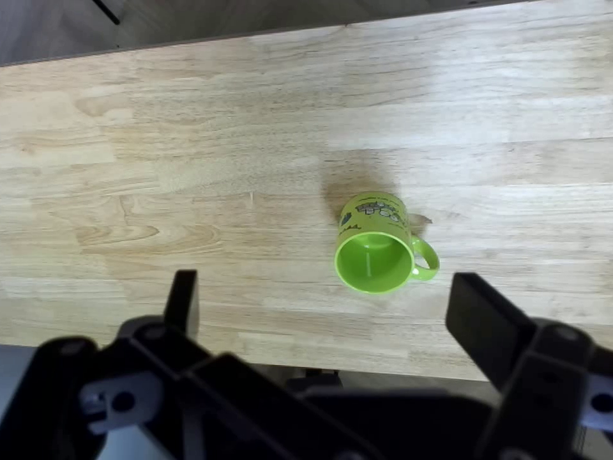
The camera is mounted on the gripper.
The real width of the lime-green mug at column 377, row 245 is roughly 9.5 cm.
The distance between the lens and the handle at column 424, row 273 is 53.1 cm.
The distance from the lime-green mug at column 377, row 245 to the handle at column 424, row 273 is 8.2 cm.
